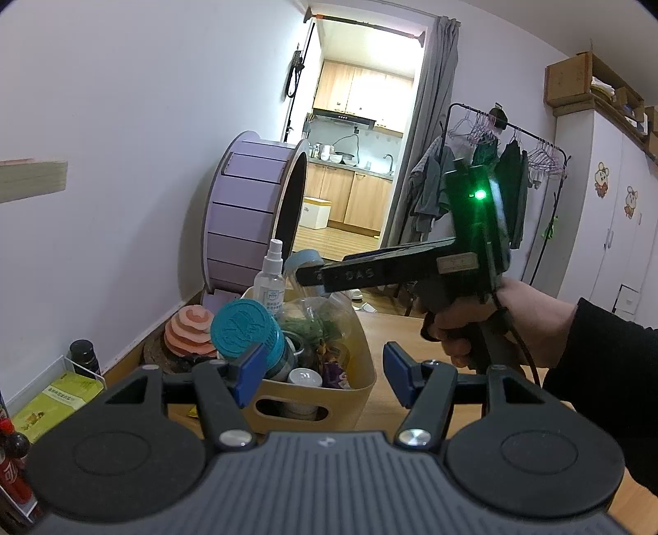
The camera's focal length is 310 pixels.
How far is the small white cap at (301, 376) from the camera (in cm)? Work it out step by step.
Actual size ≈ 2.8 cm
Edges: (288, 375), (321, 379)
Apparent size = √((321 - 288)² + (379 - 375)²) = 33 px
Depth = focal length × actual size / apparent size = 310 × 2.8 / 33 = 26.3 cm
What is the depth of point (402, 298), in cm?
209.8
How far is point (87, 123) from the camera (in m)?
0.47
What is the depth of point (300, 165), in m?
1.55
